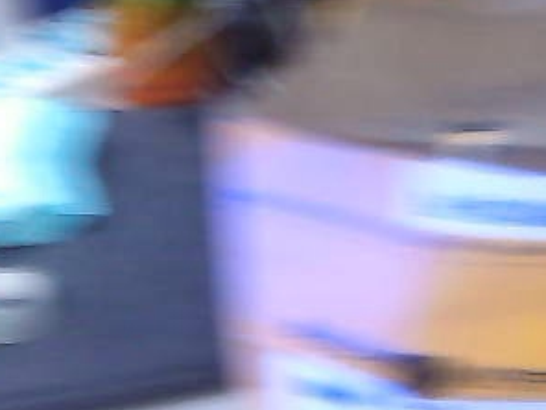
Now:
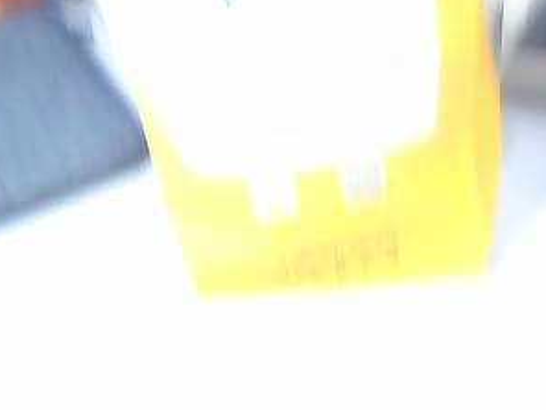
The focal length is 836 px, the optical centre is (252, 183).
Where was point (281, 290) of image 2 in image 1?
out of view
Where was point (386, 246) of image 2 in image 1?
out of view
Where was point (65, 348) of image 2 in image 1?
out of view
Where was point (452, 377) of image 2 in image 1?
out of view
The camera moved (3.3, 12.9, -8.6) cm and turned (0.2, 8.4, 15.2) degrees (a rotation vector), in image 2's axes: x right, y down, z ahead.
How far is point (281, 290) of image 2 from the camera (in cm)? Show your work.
Match in image 1: out of view, so can't triangulate
Estimated depth ≈ 44.5 cm
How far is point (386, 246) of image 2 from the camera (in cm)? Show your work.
Match in image 1: out of view, so can't triangulate
Estimated depth ≈ 41.8 cm
